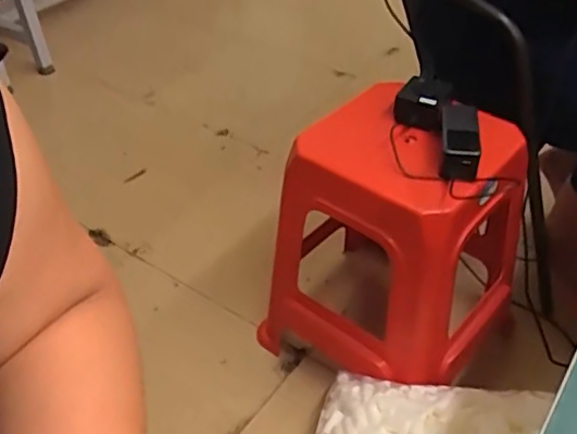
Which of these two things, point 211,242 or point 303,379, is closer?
point 303,379

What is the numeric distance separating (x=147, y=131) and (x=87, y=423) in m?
1.85

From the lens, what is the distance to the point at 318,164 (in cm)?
97.5

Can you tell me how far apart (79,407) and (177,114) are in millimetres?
1839

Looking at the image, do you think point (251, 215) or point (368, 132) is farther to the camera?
point (251, 215)

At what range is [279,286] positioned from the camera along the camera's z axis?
1213 mm

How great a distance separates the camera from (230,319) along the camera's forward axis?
1.36 metres

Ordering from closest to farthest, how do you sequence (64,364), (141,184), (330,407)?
(64,364)
(330,407)
(141,184)

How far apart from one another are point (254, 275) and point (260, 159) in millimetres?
348

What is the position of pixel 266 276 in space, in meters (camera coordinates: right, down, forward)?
(-0.064, 0.176, 1.854)

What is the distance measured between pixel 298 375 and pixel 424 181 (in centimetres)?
51.6

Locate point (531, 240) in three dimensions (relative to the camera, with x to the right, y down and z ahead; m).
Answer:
(0.514, 0.051, 1.328)

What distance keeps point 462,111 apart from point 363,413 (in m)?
0.52

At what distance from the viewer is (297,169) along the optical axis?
1.01 metres

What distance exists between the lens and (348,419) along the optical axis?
97.0 centimetres

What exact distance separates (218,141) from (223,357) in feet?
2.83

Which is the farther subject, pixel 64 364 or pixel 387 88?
pixel 387 88

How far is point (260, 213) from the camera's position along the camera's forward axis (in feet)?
6.14

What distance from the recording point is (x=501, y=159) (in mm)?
1108

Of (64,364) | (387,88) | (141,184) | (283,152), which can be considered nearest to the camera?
(64,364)

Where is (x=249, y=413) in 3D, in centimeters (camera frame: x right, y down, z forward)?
(-7.4, 37.2, 118.9)

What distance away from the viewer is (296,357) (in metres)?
1.29

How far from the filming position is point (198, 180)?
198.9 cm
